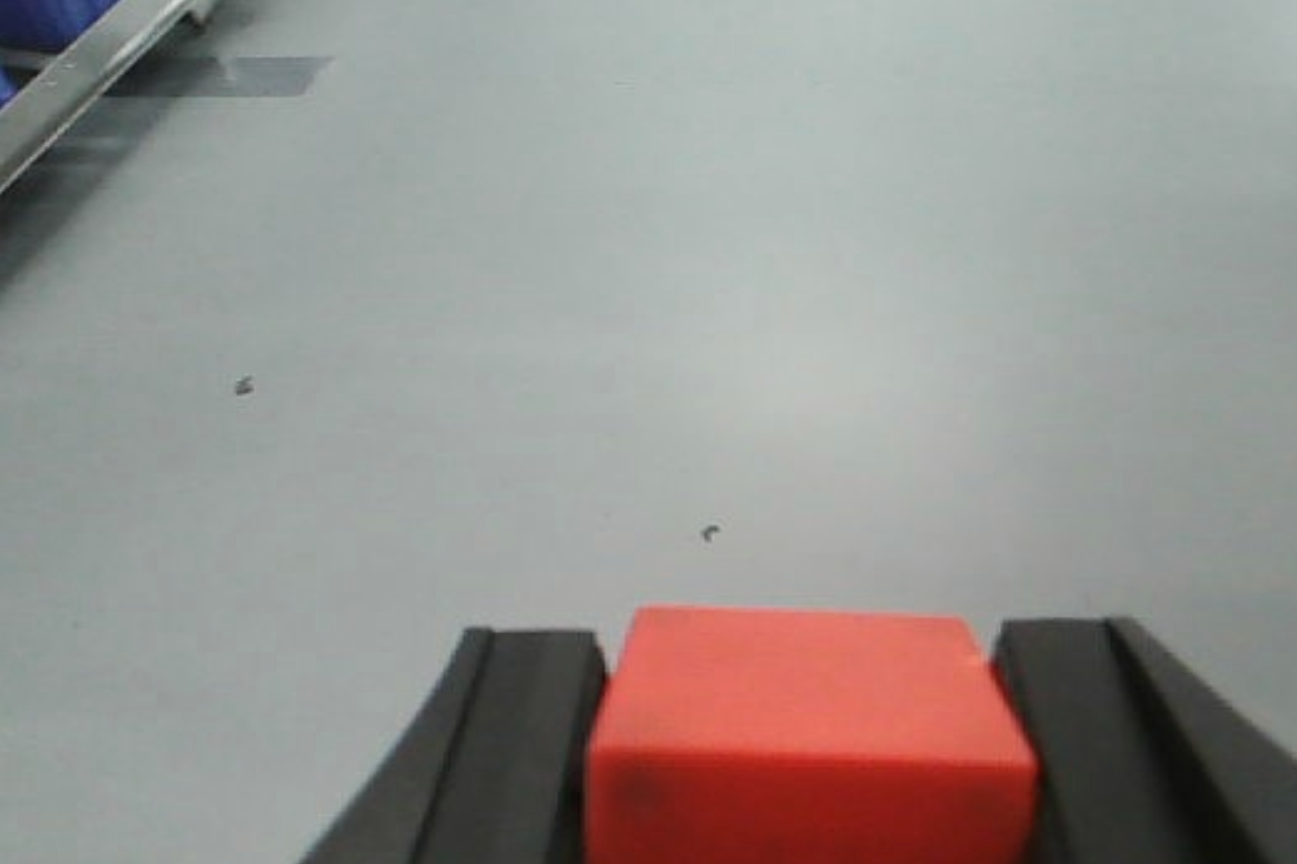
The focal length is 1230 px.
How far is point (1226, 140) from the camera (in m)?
1.912
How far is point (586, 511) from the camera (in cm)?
139.8
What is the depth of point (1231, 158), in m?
1.855
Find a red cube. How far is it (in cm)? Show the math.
Pixel: (807, 815)
Opposite edges: (586, 809), (1034, 809)
Span in the image = 1034 - 586 = 448 px
True span ≈ 3.6 cm
Depth = focal length · true span / span in the image = 1230 · 3.6 / 448 = 9.9 cm
